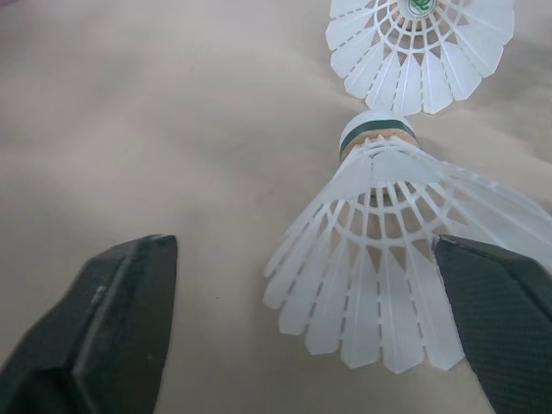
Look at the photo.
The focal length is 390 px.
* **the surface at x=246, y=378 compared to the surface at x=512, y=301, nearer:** the surface at x=512, y=301
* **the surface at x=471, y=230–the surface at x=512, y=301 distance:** 2.2 inches
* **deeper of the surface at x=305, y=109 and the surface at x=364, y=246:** the surface at x=305, y=109
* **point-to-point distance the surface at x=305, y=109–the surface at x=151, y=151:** 2.6 inches
